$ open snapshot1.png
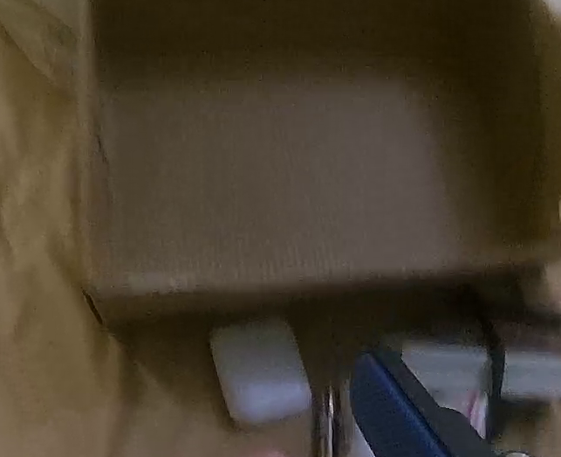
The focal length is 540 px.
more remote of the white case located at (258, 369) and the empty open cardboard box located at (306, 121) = empty open cardboard box
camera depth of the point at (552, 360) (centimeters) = 26.0
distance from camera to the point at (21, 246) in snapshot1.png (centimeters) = 28.2
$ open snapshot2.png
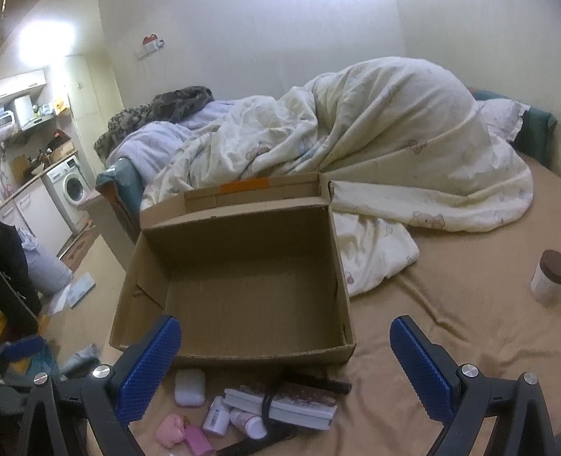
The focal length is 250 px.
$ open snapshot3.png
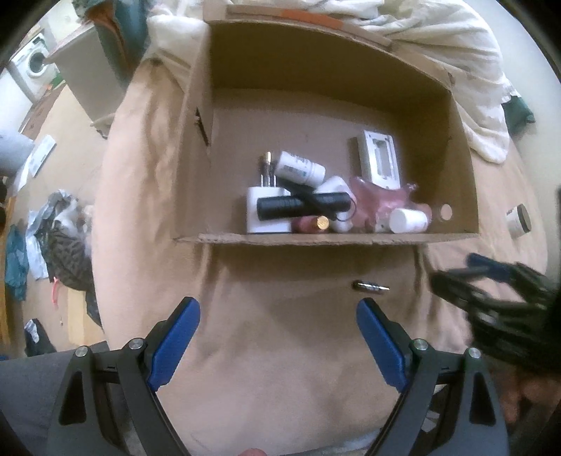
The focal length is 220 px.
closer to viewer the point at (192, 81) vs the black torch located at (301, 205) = point at (192, 81)
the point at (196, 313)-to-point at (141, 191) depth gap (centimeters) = 9.4
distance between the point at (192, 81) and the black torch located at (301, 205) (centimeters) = 12.9
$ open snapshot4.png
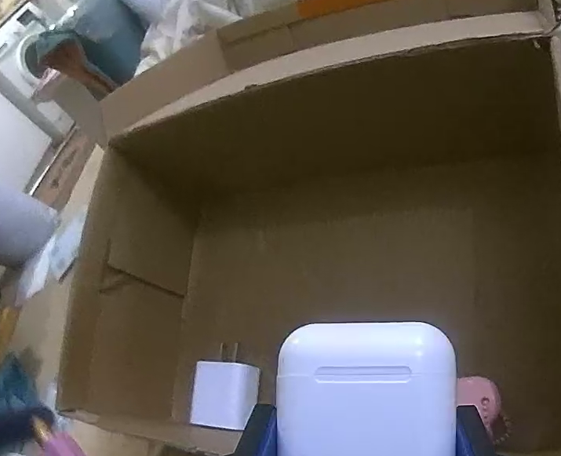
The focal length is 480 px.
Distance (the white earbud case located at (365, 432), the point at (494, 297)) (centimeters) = 17.8
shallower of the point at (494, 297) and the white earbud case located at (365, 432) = white earbud case located at (365, 432)
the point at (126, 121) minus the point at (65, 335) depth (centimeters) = 6.6
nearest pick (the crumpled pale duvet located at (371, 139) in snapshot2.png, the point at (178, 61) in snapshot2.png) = crumpled pale duvet located at (371, 139) in snapshot2.png
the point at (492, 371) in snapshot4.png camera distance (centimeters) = 22.8
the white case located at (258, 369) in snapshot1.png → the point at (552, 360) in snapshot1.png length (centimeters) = 16.0
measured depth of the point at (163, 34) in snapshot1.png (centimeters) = 31.0
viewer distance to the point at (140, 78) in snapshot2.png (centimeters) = 137.2
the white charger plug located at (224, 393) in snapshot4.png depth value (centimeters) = 28.5
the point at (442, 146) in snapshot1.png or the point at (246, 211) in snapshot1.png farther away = point at (442, 146) in snapshot1.png
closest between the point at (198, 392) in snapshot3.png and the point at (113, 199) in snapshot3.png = point at (198, 392) in snapshot3.png
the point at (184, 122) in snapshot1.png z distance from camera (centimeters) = 32.0
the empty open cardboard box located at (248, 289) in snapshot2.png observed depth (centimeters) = 36.9
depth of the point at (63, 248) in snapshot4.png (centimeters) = 175.2
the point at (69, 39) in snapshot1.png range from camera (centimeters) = 32.9
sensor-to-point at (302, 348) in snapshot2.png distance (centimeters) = 29.4
